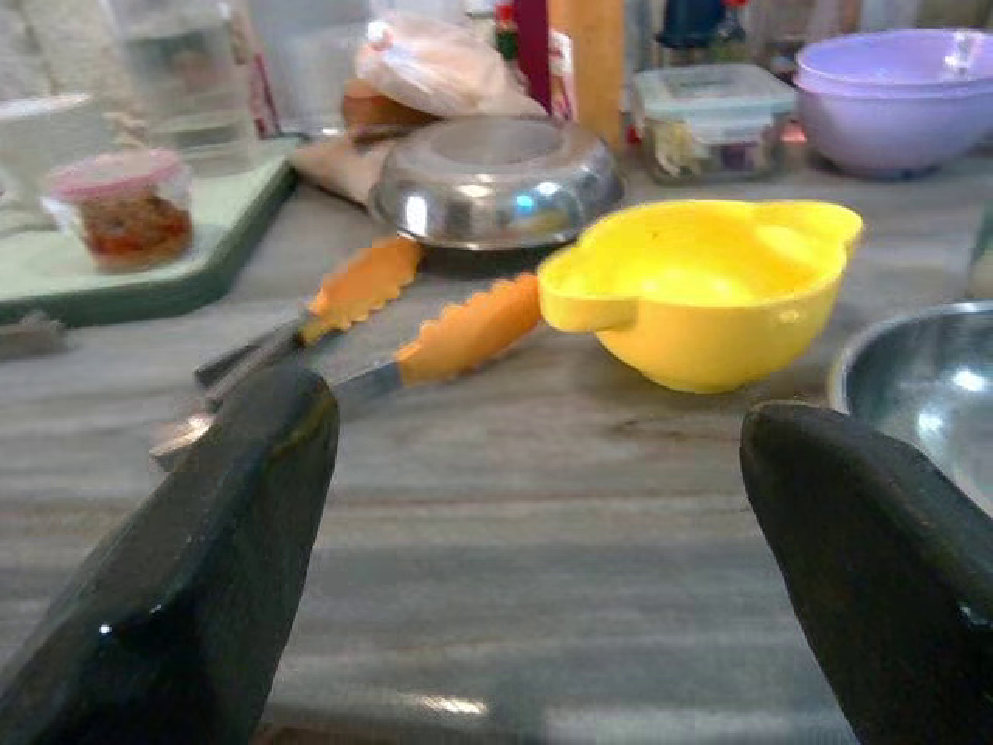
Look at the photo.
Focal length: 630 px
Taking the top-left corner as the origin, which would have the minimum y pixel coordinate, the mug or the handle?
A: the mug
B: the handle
A
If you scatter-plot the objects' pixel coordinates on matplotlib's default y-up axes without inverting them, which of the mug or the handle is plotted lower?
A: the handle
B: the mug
B
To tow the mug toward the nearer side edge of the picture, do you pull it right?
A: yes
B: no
B
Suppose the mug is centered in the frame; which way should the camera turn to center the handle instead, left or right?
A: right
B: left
A
